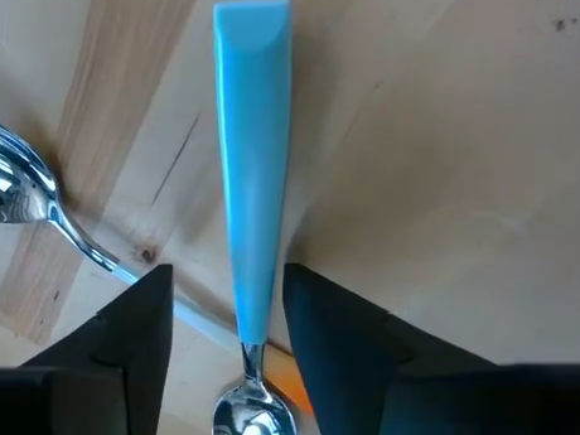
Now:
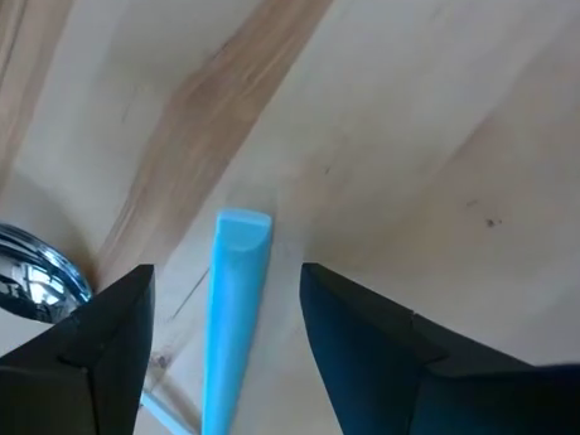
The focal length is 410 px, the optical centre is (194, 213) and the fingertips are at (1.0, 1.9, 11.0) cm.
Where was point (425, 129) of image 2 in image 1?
out of view
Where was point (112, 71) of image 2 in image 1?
out of view
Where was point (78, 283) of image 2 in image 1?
[31, 159]
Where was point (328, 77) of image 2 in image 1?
out of view
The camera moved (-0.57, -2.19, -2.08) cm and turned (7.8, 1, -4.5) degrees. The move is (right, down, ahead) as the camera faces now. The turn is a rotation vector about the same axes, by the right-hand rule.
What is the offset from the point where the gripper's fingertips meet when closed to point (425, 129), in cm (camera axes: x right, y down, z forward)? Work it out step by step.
Same point in image 1: out of view, so can't triangulate
Depth ≈ 9.3 cm
Right of the camera = (x - centre x) · depth / focal length = (425 - 194) · 9.3 / 410 = 5.2 cm
Down from the camera = (y - centre y) · depth / focal length = (129 - 213) · 9.3 / 410 = -1.9 cm
From the fingertips = (right, down, depth) - fingertips = (5.2, -1.9, 9.3) - (1.0, 1.9, 11.0) = (4.2, -3.8, -1.7) cm
Between the fingers? no
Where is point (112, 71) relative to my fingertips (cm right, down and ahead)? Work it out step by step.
Same point in image 1: out of view, so can't triangulate
Depth ≈ 10.6 cm
Right of the camera = (x - centre x) · depth / focal length = (112 - 194) · 10.6 / 410 = -2.1 cm
Down from the camera = (y - centre y) · depth / focal length = (71 - 213) · 10.6 / 410 = -3.7 cm
From the fingertips = (right, down, depth) - fingertips = (-2.1, -3.7, 10.6) - (1.0, 1.9, 11.0) = (-3.1, -5.6, -0.4) cm
Between the fingers? no
